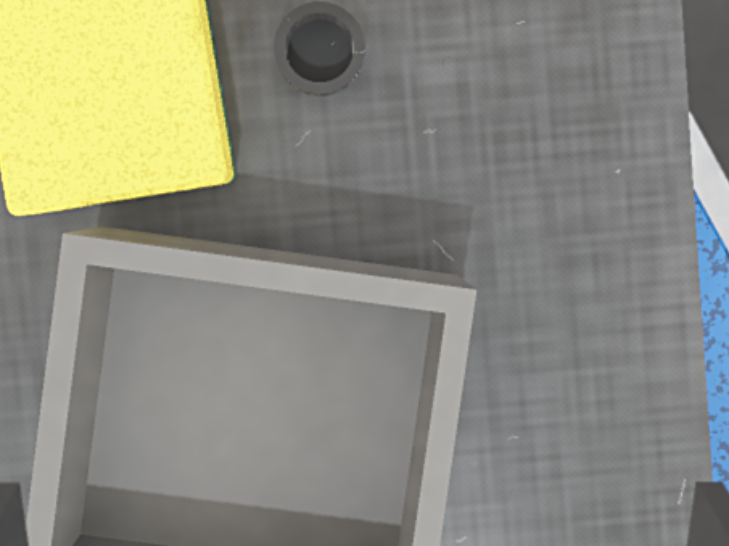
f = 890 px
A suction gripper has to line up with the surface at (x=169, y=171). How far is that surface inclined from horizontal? 0 degrees
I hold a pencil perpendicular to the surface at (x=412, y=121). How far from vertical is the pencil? 0 degrees
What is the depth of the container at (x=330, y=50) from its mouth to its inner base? 1.2cm
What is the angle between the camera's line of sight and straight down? 6 degrees
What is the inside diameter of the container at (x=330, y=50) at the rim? 2.3cm
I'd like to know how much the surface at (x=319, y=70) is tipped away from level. 0 degrees
